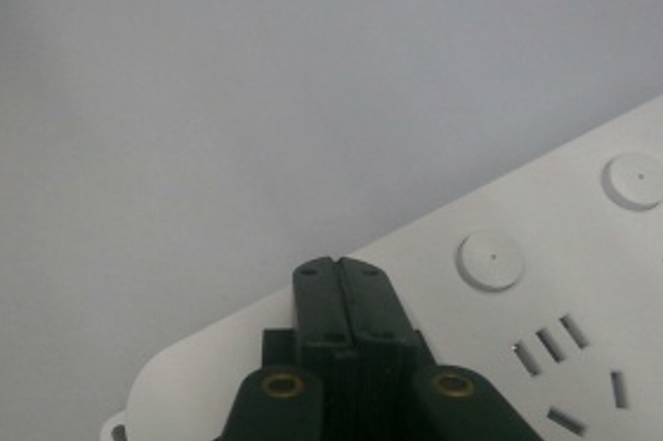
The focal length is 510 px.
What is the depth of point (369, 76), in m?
0.169
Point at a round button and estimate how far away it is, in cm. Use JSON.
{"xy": [489, 258], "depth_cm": 11.2}
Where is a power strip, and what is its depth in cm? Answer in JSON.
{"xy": [586, 281], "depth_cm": 11.1}
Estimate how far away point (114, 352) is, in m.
0.140
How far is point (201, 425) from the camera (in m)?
0.102
